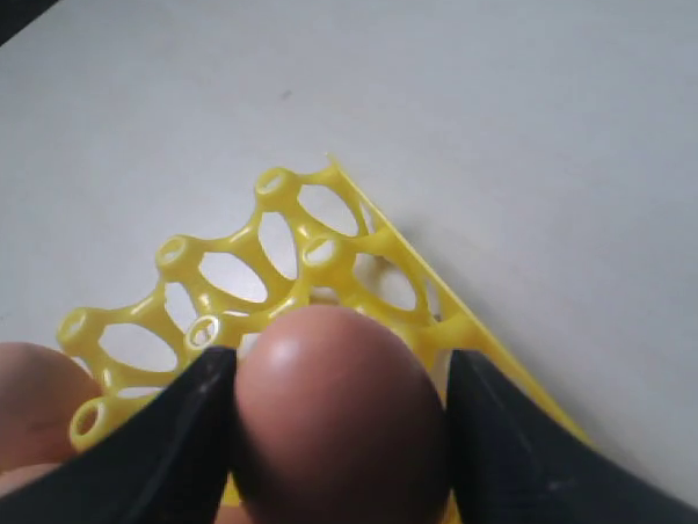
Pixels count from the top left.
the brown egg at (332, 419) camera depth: 9.7 cm
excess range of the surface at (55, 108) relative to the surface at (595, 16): 19.4 cm
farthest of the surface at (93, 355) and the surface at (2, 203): The surface at (2, 203)
